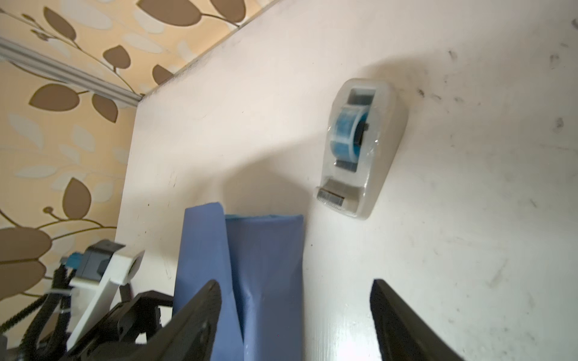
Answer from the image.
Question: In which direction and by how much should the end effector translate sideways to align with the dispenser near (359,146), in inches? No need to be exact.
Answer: 2 to the right

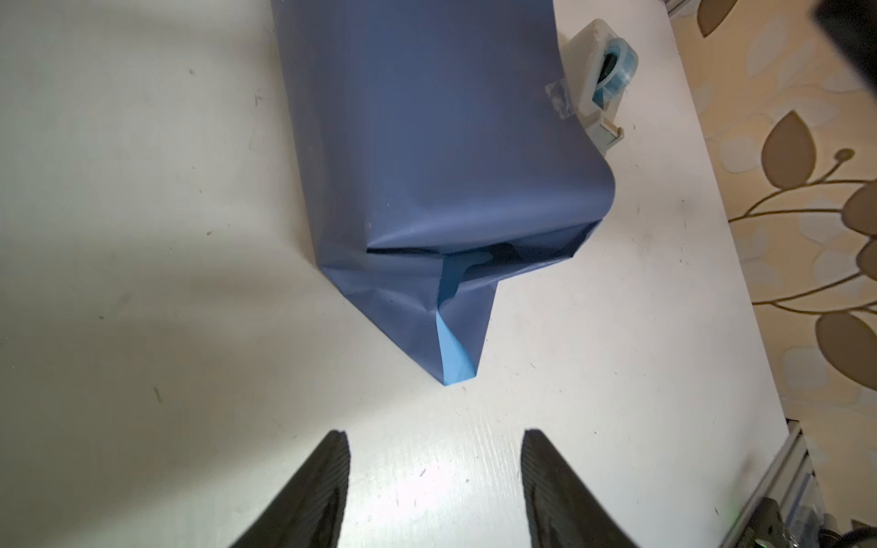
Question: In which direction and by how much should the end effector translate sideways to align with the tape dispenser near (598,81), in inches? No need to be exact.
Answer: 6 to the right

